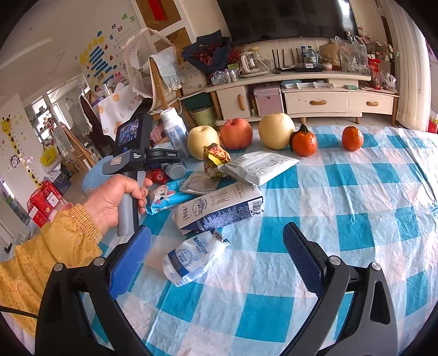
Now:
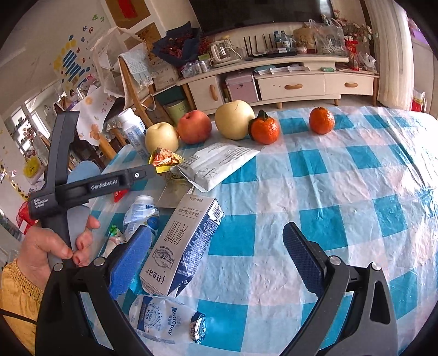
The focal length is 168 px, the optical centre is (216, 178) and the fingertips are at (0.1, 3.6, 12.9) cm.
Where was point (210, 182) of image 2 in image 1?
[261, 179]
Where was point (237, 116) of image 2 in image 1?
[281, 128]
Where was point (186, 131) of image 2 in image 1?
[230, 136]
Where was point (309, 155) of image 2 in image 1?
[342, 168]
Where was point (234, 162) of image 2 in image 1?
[279, 166]
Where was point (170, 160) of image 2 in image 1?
[224, 155]
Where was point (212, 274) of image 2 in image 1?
[262, 270]
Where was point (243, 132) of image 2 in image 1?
[284, 143]
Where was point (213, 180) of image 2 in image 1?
[263, 178]
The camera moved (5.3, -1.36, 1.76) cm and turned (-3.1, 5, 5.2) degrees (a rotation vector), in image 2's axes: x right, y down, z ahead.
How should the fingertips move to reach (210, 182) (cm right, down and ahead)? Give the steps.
Same point in image 1: (261, 179)
Lens distortion: small
Without the rotation = (261, 179) rotated by (3.1, -5, -5.2) degrees = (245, 167)
Shift in x = 245 - 210 = 35 px
Pixels from centre = 245 - 216 = 29 px
Depth = (focal length * move right - pixels from centre * move ahead) / shift = (168 * 5.3 - 29 * 1.76) / 35 = (890.4 - 51.04) / 35 = 839.36 / 35 = 24.0 cm
Right of the camera = (x - centre x) * depth / focal length = (210 - 216) * 24.0 / 168 = -0.9 cm
Down from the camera = (y - centre y) * depth / focal length = (182 - 178) * 24.0 / 168 = 0.6 cm
From the fingertips = (right, down, depth) - fingertips = (-0.9, 0.6, 24.0) - (0.1, 3.6, 12.9) = (-1.0, -3.0, 11.1) cm
Would the fingertips close on that exact spot? no
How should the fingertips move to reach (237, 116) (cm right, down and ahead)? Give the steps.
Same point in image 1: (281, 128)
Lens distortion: too large to triangulate
Depth: about 28.9 cm
Right of the camera: about 3.9 cm
Down from the camera: about -11.4 cm
From the fingertips = (right, down, depth) - fingertips = (3.9, -11.4, 28.9) - (0.1, 3.6, 12.9) = (3.8, -15.0, 16.0) cm
Would the fingertips close on that exact spot? no
